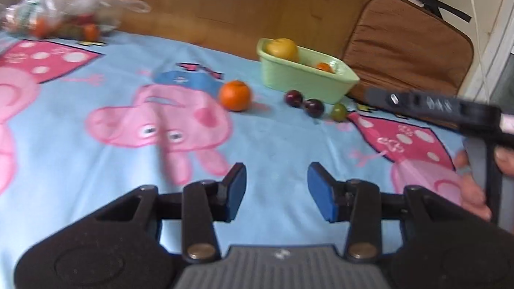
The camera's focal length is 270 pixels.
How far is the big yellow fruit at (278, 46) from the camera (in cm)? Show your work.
True size: about 6.6 cm
Edges: (265, 43), (298, 52)
Size in pixels = sqrt((298 - 265)^2 + (52 - 43)^2) = 34 px
Distance = focal length * true size / size in pixels = 270 * 6.6 / 34 = 52.4 cm
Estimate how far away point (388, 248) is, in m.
0.207
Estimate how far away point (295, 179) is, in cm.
26.0
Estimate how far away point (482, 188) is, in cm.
18.6
